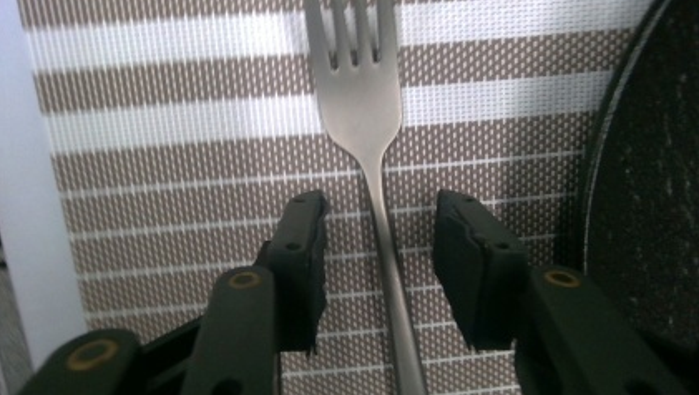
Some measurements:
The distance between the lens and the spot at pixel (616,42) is 4.1 inches.
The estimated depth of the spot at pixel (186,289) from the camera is 4.4 inches.
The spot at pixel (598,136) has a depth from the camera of 3.4 inches.
